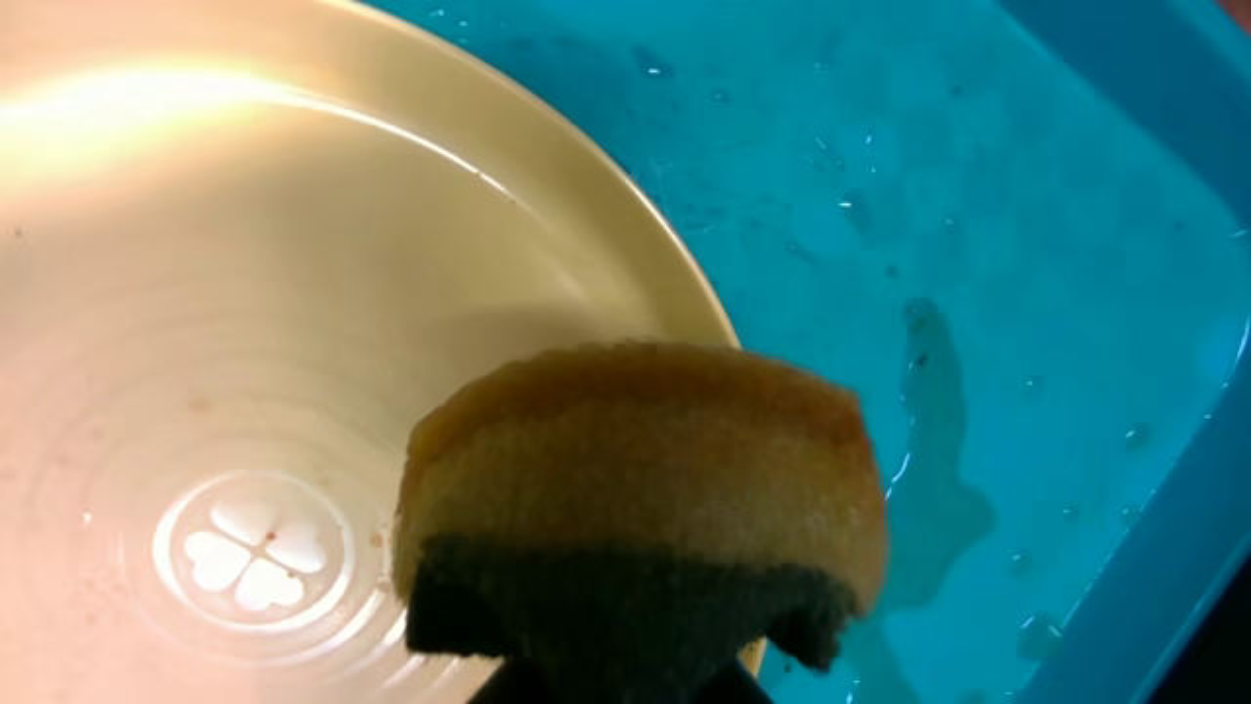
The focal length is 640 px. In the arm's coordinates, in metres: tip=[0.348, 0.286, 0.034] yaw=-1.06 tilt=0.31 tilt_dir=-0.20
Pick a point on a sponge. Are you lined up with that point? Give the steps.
Sponge: at (640, 517)
Spot straight below the gripper: (586, 494)
Offset right in the picture: about -0.001 m
Offset up in the picture: about 0.020 m (measured in the arm's xy plane; from this camera angle, the point appears below the landing spot)
Picture right, in the arm's axes = (cos(yaw), sin(yaw)) = (cos(-1.06), sin(-1.06)) = (0.489, -0.872)
Picture up, in the arm's axes = (-sin(yaw), cos(yaw)) = (0.872, 0.489)
Move = offset right * picture right + offset up * picture up = -0.001 * (0.489, -0.872) + 0.020 * (0.872, 0.489) = (0.017, 0.011) m
New position = tip + move = (0.348, 0.286) + (0.017, 0.011) = (0.365, 0.297) m
Distance to move = sqrt(0.017^2 + 0.011^2) = 0.02025 m
Lined up (within 0.02 m)? 0.02025 >= 0.02, so no
